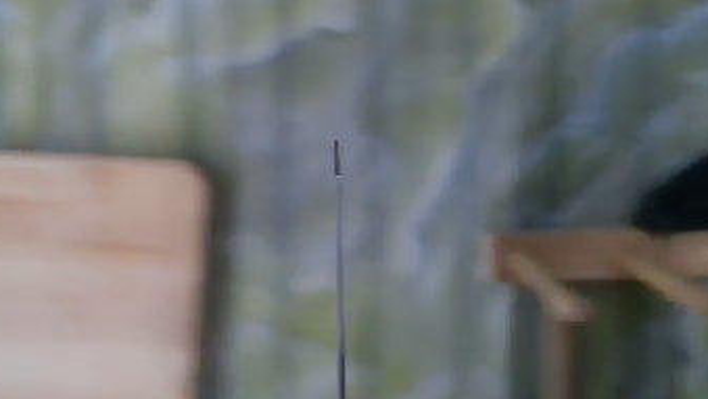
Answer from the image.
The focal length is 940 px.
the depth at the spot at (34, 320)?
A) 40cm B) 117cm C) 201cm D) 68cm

A

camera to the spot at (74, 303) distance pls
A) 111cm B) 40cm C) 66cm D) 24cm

B

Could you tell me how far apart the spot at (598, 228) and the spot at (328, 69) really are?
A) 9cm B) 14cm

B

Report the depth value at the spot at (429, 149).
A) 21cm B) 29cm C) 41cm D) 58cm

C

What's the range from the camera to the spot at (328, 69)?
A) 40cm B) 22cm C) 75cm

A

